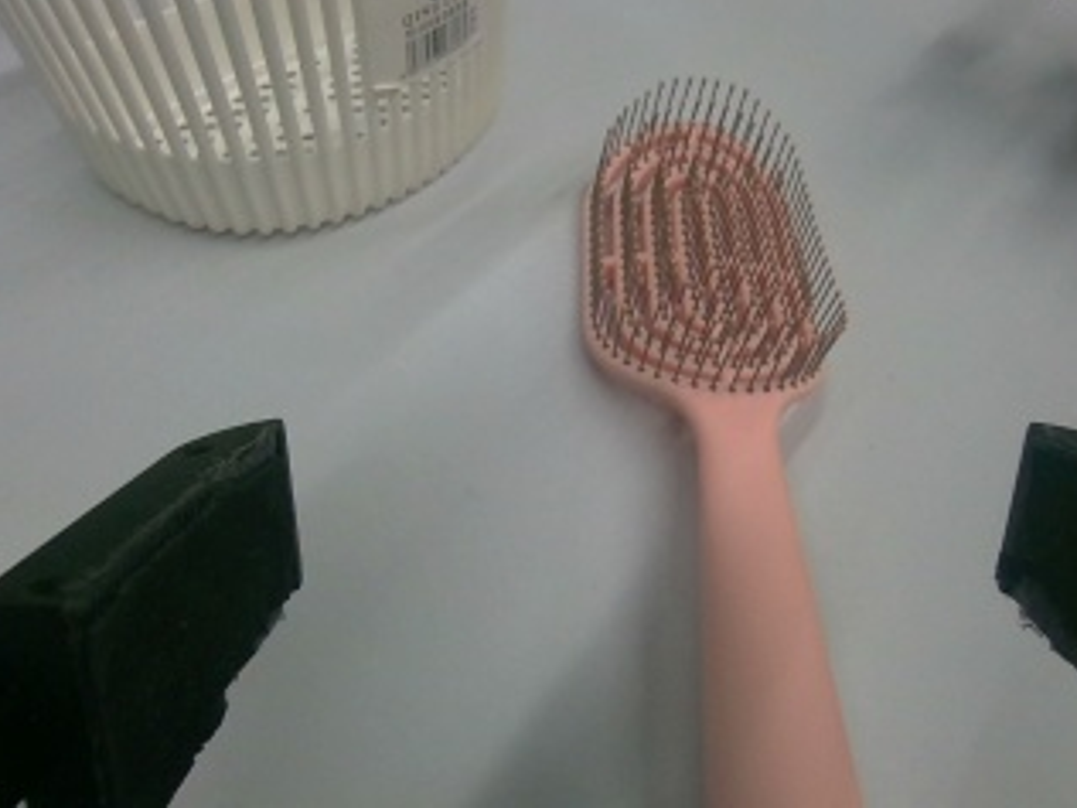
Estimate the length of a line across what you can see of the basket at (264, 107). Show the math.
True span ~ 13.0 cm
Edge pixels: (59, 112), (492, 112)
Span in pixels = 492 - 59 = 433 px
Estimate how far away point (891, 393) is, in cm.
22.4
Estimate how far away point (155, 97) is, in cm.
18.7
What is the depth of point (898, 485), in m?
0.204
